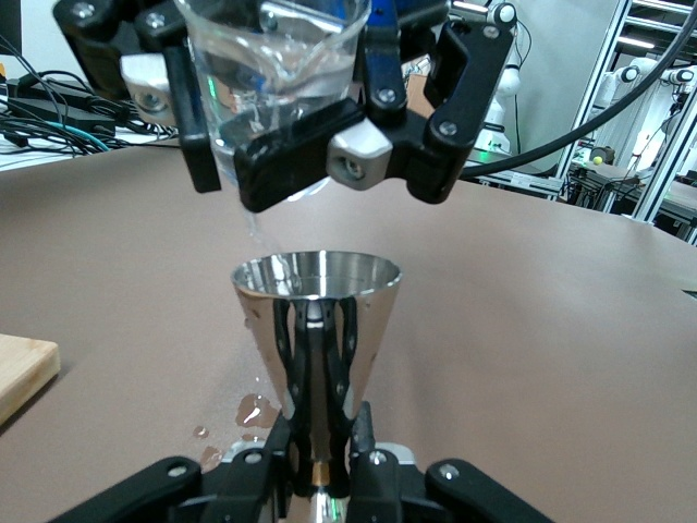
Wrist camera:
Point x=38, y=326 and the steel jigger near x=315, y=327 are 9.9in apart.
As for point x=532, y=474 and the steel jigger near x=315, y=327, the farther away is point x=532, y=474.
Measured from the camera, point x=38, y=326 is 10.4in away.
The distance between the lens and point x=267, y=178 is 5.5in.
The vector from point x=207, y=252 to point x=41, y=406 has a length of 8.9in.
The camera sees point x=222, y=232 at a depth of 18.6in.
